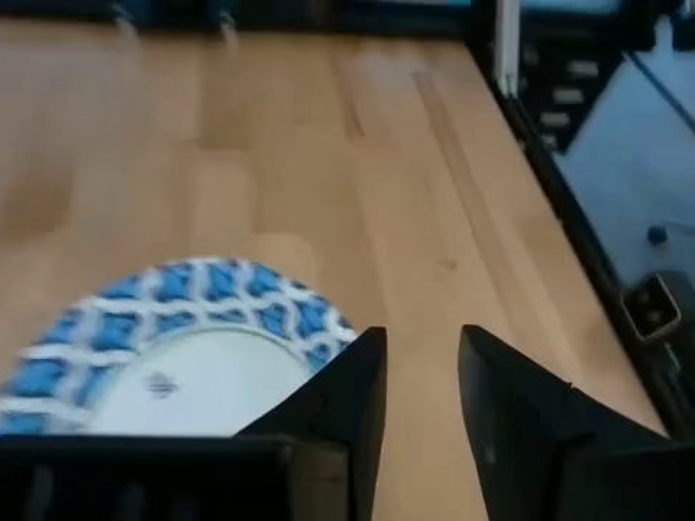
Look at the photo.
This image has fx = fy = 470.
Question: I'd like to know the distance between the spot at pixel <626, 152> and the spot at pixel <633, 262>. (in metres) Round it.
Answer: I'd say 0.17 meters.

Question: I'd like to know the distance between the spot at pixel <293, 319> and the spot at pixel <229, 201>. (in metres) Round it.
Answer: I'd say 0.15 meters.

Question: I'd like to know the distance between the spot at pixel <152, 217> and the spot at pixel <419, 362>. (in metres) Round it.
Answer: I'd say 0.24 meters.

